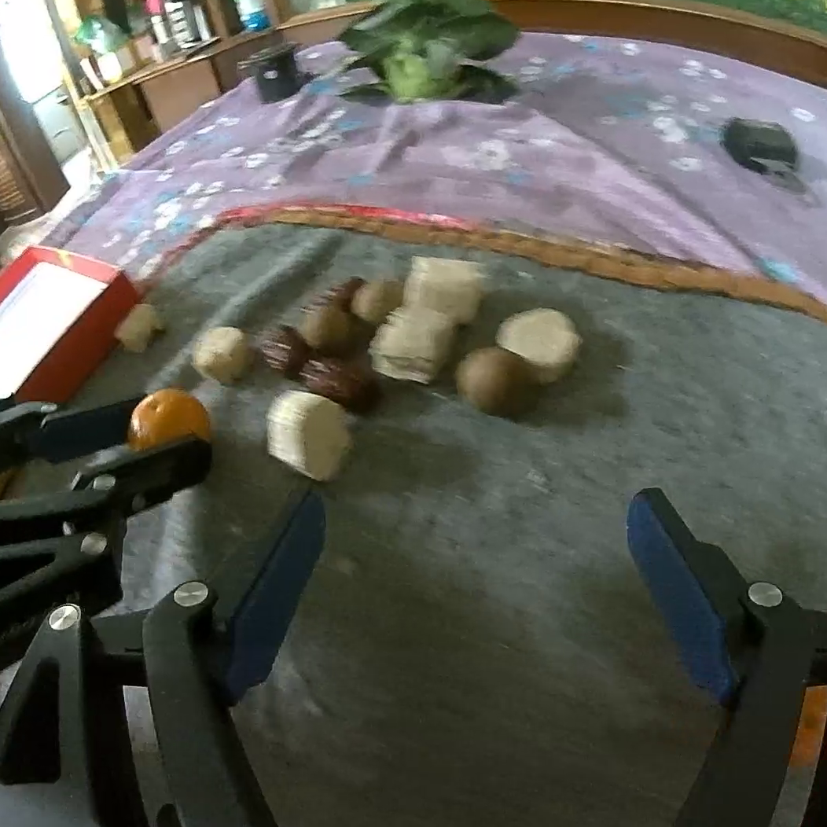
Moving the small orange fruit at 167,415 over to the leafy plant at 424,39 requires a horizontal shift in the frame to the right.
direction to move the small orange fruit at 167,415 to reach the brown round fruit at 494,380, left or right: right
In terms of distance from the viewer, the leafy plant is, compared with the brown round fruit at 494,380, farther.
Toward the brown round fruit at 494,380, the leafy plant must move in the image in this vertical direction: down.
